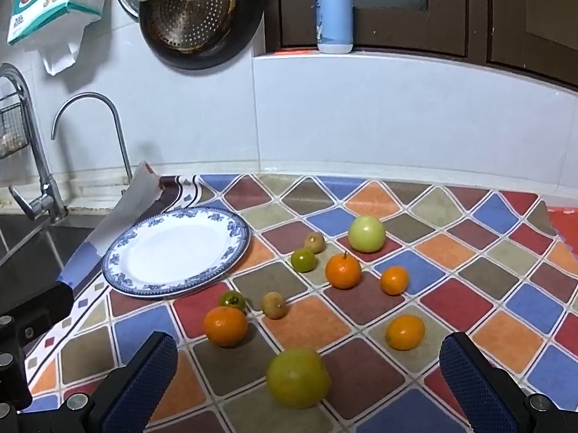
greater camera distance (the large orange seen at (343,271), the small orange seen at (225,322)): the large orange
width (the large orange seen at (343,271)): 41 mm
